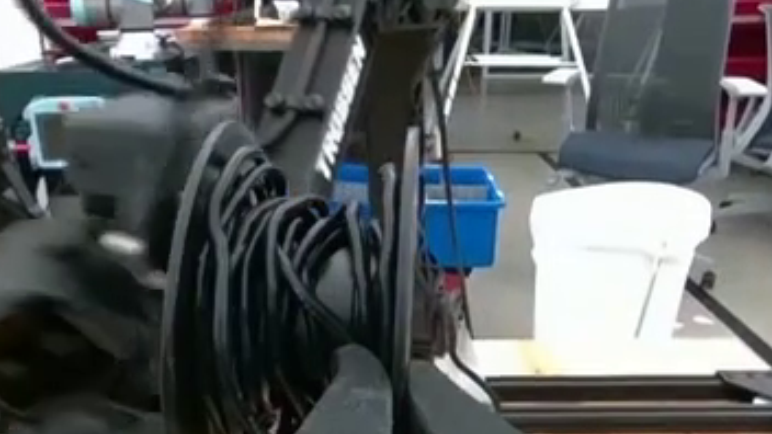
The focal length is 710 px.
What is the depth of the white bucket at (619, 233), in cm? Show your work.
Real size ~ 37.9 cm
Edges: (534, 260), (691, 260)
Apparent size = 691 - 534 = 157 px
Depth = focal length * real size / apparent size = 710 * 37.9 / 157 = 171.4 cm
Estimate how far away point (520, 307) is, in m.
2.540
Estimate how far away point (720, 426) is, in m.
0.654
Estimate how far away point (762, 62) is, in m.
3.379
